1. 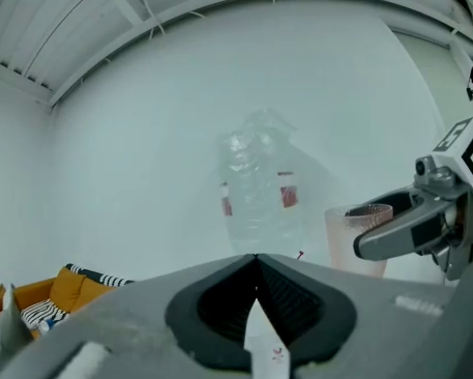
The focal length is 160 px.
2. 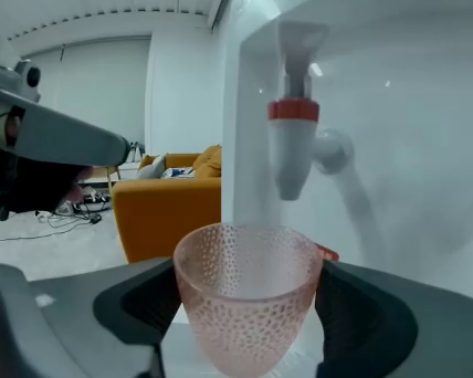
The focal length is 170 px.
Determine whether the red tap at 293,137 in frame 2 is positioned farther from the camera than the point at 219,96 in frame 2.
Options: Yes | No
No
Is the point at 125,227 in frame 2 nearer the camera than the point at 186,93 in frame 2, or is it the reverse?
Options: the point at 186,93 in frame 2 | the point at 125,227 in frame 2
the point at 125,227 in frame 2
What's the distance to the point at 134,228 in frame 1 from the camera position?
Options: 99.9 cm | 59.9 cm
99.9 cm
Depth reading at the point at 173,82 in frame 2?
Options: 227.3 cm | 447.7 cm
227.3 cm
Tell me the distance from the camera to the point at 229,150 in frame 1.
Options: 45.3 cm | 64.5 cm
45.3 cm
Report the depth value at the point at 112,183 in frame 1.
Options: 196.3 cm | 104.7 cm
104.7 cm
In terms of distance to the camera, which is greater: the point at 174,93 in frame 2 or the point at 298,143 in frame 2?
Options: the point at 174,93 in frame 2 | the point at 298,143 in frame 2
the point at 174,93 in frame 2
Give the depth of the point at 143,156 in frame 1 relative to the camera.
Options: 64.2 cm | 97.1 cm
97.1 cm
